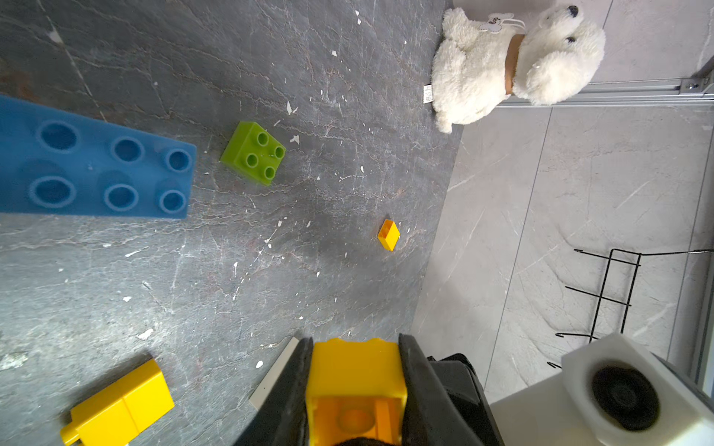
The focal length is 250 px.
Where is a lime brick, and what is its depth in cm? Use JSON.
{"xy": [254, 152], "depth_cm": 17.3}
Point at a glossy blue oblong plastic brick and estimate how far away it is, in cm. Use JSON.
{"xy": [78, 164], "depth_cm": 8.2}
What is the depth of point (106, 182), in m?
0.09
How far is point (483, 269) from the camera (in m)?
0.62
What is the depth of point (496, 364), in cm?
57.3
